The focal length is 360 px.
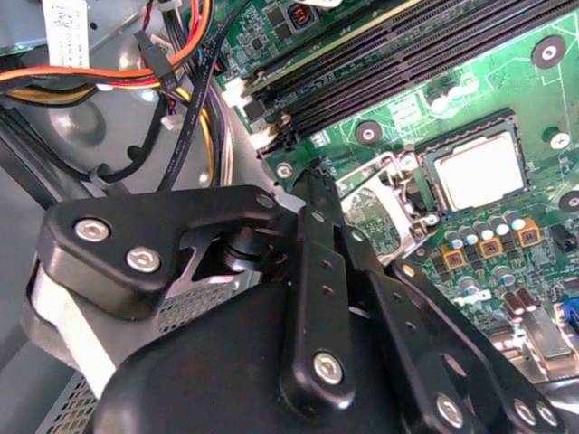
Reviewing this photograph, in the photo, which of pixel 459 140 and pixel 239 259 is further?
pixel 459 140

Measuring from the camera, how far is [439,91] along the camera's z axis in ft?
0.49

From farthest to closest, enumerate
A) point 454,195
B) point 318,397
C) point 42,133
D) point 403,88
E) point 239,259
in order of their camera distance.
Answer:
point 42,133, point 454,195, point 403,88, point 239,259, point 318,397

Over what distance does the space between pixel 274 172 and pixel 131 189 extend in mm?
89

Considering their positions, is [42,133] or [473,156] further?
[42,133]

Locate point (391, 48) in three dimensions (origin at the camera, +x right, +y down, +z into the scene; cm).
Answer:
(4.1, -6.7, 14.3)

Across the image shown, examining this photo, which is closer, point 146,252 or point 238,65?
point 146,252

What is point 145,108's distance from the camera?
181 millimetres

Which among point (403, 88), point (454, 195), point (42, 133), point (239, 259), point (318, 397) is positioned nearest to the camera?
point (318, 397)

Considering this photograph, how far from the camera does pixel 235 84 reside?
158mm

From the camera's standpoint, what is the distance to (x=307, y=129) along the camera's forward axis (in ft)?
0.53

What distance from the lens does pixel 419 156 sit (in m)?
0.17

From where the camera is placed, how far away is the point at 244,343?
68 mm

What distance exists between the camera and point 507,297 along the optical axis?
0.676 feet

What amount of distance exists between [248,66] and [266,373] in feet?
0.42

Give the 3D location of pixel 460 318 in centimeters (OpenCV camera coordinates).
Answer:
(5.0, 3.0, 10.3)

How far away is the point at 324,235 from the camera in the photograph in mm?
113

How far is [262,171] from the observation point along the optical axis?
0.19 metres

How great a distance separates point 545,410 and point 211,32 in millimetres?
164

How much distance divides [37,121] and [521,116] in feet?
0.78

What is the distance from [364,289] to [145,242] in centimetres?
5.8

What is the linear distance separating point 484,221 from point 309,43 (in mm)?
124

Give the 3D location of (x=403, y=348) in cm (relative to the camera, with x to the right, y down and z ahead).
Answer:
(2.4, 2.8, 7.6)
